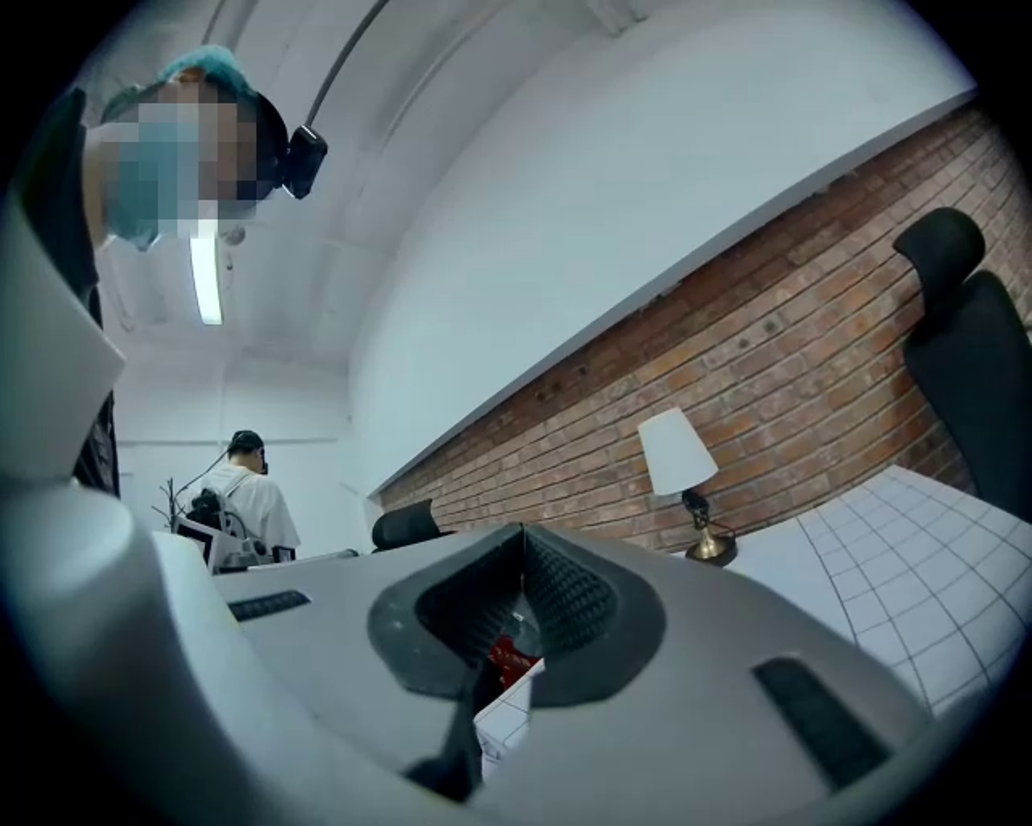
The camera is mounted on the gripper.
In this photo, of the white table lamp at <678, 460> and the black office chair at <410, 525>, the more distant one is the black office chair.
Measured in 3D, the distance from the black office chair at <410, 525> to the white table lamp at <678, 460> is 96 cm.
